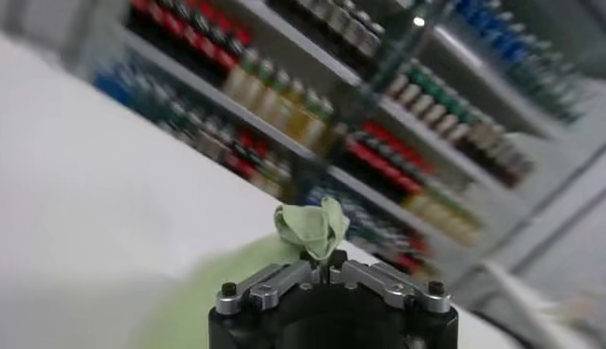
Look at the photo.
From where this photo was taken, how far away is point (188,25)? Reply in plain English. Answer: Its depth is about 3.7 feet.
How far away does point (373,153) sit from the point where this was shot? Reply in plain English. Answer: I'd estimate 4.5 feet.
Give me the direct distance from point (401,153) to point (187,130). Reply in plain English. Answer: It's about 3.1 feet.
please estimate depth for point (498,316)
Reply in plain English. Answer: I'd estimate 8.3 feet.
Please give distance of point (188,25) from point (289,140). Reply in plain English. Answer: Straight line: 1.9 feet.
